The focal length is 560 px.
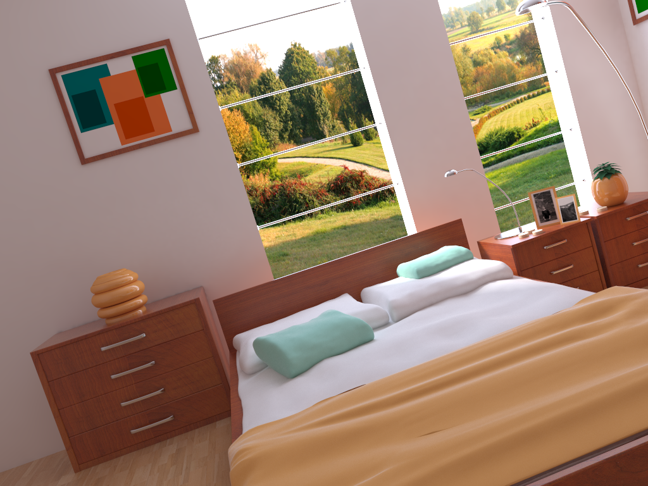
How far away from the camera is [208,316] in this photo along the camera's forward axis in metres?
2.88

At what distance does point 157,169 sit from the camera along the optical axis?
121 inches

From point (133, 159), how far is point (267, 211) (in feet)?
7.45

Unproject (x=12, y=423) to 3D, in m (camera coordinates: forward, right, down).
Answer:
(3.01, -1.67, 0.97)

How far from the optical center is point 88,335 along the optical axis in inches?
105

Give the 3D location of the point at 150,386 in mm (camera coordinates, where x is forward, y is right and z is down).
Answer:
(2728, -841, 700)

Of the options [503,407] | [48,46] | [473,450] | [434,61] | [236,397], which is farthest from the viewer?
[434,61]

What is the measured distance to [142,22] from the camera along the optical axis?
3010 millimetres

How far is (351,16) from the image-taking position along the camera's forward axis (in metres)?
3.26

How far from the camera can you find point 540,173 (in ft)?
17.4

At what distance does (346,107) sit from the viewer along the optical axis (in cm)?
531

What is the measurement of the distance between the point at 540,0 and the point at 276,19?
1.43 meters

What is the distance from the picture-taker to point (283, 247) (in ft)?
17.4

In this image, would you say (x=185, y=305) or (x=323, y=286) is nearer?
(x=185, y=305)

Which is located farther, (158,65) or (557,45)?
(557,45)

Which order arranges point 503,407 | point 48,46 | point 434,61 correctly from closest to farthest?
point 503,407 → point 48,46 → point 434,61

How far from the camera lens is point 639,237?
2.82 metres

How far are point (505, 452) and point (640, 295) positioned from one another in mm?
879

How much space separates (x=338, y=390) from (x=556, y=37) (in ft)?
8.90

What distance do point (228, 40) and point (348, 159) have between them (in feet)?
5.06

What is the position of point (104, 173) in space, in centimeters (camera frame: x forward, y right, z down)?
(302, -118, -38)

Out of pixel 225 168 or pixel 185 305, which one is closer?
pixel 185 305

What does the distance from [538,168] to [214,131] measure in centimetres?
344
